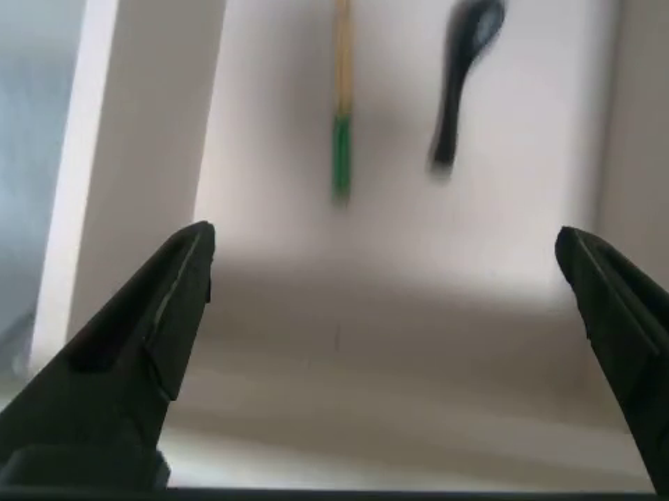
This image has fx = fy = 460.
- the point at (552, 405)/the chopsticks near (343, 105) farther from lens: the chopsticks near (343, 105)
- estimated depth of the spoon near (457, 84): 0.384 m
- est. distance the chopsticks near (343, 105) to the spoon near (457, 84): 0.099 m
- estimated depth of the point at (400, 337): 0.370 m
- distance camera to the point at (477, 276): 0.369 m
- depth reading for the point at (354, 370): 0.359 m
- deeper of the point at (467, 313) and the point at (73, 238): the point at (467, 313)
